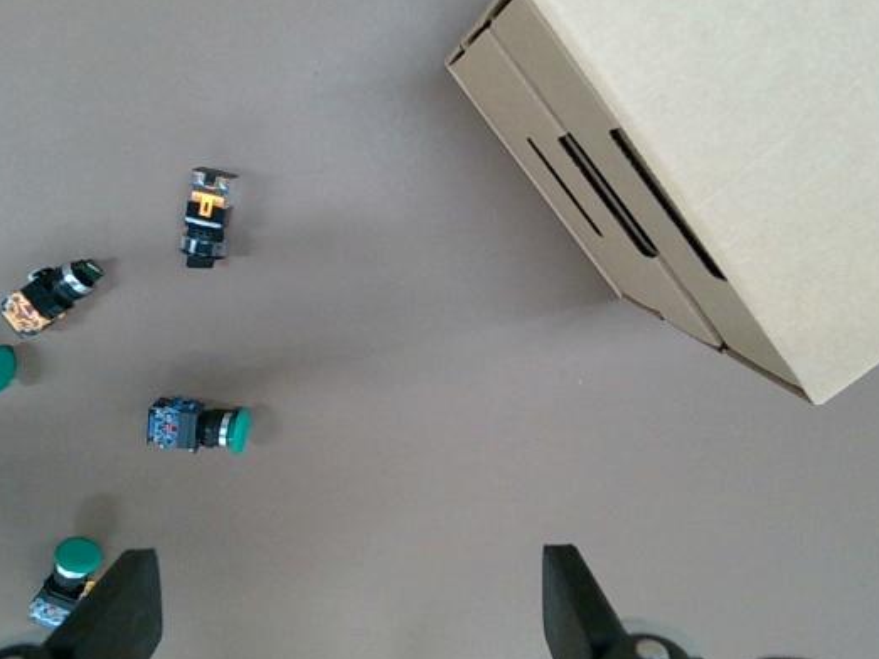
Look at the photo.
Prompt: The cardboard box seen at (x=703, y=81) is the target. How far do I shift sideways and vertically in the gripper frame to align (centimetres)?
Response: 14.1 cm right, then 14.6 cm up

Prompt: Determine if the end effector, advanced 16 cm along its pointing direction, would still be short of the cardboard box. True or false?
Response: False

